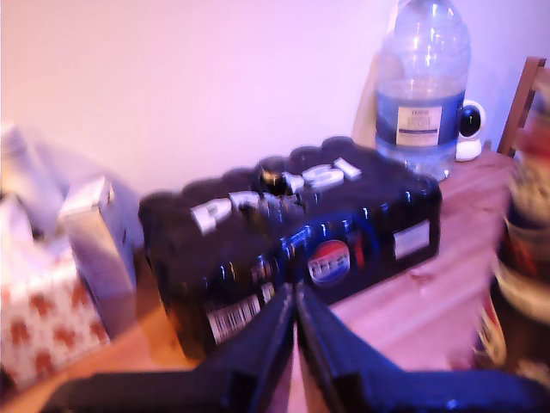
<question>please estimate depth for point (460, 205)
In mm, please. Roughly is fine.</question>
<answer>approximately 687mm</answer>
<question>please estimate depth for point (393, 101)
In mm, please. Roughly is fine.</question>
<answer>approximately 681mm</answer>
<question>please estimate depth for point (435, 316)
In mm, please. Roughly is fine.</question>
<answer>approximately 487mm</answer>
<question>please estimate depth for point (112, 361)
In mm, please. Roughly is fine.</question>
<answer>approximately 485mm</answer>
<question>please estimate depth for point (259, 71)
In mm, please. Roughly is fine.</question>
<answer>approximately 630mm</answer>
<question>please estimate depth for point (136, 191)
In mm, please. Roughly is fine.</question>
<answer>approximately 625mm</answer>
